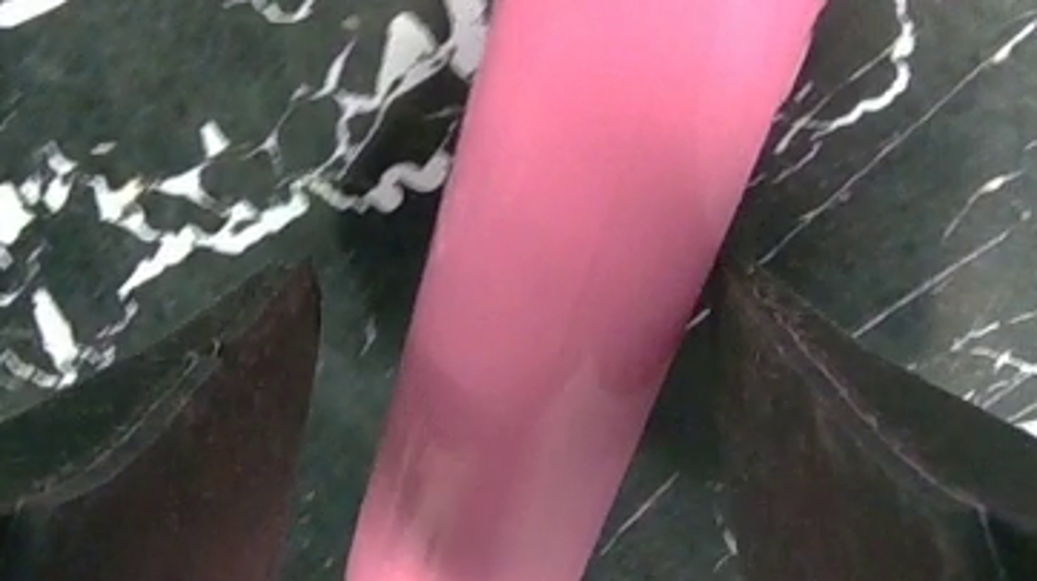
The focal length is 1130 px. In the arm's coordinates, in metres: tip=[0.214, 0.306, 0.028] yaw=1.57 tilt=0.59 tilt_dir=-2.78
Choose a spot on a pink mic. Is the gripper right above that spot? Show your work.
Pink mic: at (663, 72)
Spot straight below the gripper: (508, 286)
Gap right in the image ~ 0.022 m
Gap up in the image ~ 0.037 m
Image right, in the arm's axes = (cos(yaw), sin(yaw)) = (cos(1.57), sin(1.57)) = (0.001, 1.000)
Image up, in the arm's axes = (-sin(yaw), cos(yaw)) = (-1.000, 0.001)
Move = gap right * image right + gap up * image up = 0.022 * (0.001, 1.000) + 0.037 * (-1.000, 0.001) = (-0.037, 0.022) m
Goal = tip + move = (0.214, 0.306) + (-0.037, 0.022) = (0.177, 0.328) m
Length of the move = sqrt((-0.037)**2 + 0.022**2) = 0.043 m
Lined up (within 0.02 m)? 0.043 >= 0.02, so no
